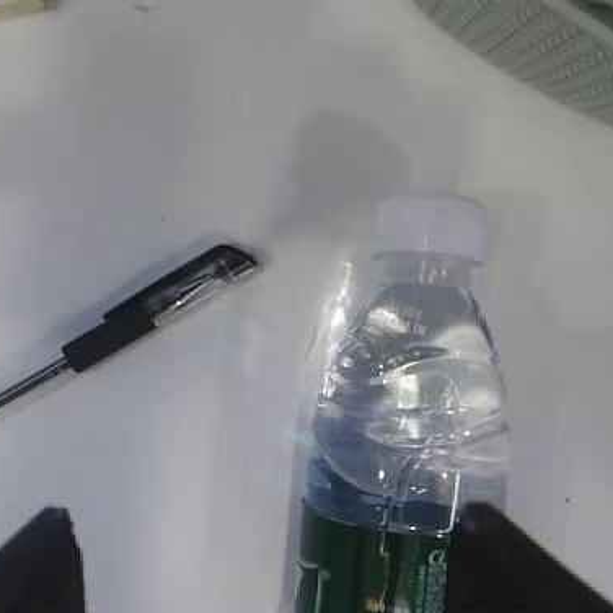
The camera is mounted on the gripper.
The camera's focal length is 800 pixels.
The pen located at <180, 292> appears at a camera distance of 25.9 centimeters.
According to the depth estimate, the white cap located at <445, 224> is 23.0 centimeters from the camera.
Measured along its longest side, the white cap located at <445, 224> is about 3.1 centimeters.
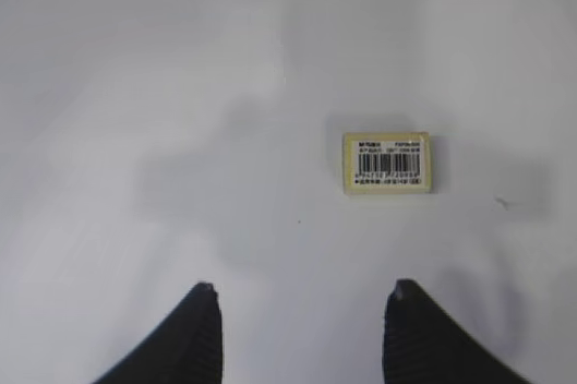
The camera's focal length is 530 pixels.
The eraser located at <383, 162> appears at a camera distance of 20.0 centimeters.
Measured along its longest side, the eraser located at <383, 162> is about 3.2 centimeters.
